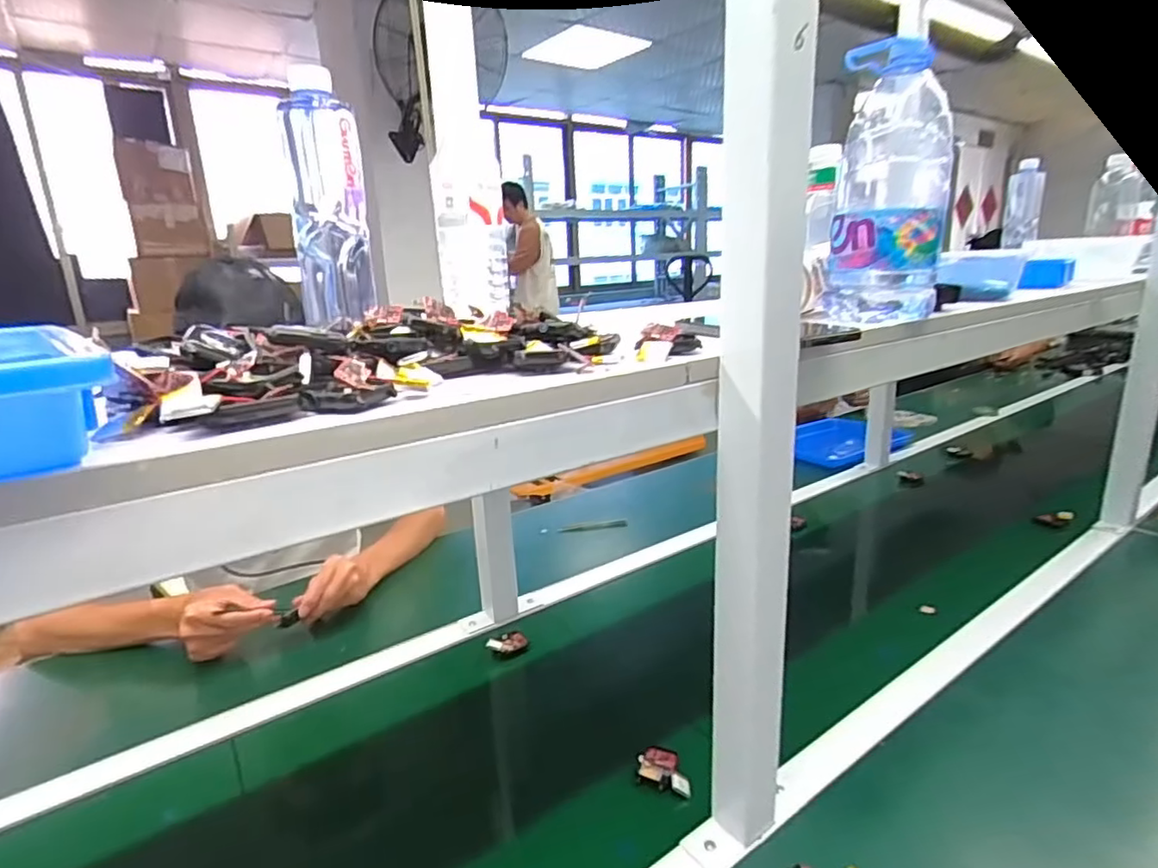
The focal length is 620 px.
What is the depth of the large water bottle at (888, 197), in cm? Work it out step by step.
Endpoints: (903, 37), (879, 324)
True span: about 26.0 cm
Span in pixels = sqrt((903 - 879)^2 + (324 - 37)^2) = 288 px
Distance = focal length * true span / span in pixels = 620 * 26.0 / 288 = 56.0 cm
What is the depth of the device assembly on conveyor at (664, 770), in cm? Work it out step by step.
Endpoints: (636, 761), (690, 781)
True span: about 5.7 cm
Span in pixels = sqrt((690 - 636)^2 + (781 - 761)^2) = 58 px
Distance = focal length * true span / span in pixels = 620 * 5.7 / 58 = 60.9 cm
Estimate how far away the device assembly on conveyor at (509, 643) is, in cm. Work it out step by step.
Endpoints: (489, 650), (527, 638)
True span: about 5.4 cm
Span in pixels = sqrt((527 - 489)^2 + (650 - 638)^2) = 40 px
Distance = focal length * true span / span in pixels = 620 * 5.4 / 40 = 83.7 cm
